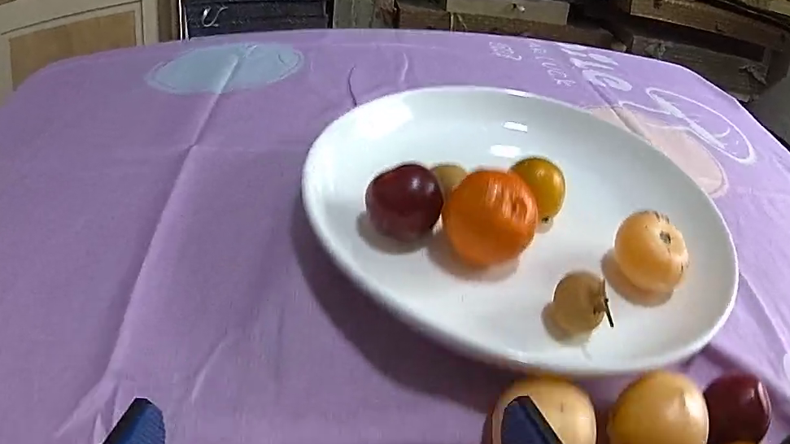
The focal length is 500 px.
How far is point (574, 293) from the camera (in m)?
0.210
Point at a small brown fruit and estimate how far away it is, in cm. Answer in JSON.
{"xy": [578, 302], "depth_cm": 20.9}
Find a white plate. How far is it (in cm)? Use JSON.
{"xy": [495, 124], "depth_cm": 34.9}
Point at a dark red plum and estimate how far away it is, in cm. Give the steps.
Pixel: (403, 201)
Edges: (369, 220), (441, 189)
Span in the image = sqrt((441 - 369)^2 + (220 - 189)^2) = 78 px
Physical span: about 3.9 cm
Depth = focal length * physical span / span in the image = 500 * 3.9 / 78 = 25.0 cm
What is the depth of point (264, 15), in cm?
120.4
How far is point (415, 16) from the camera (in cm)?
118.3
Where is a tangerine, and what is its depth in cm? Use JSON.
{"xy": [489, 217], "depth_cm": 23.2}
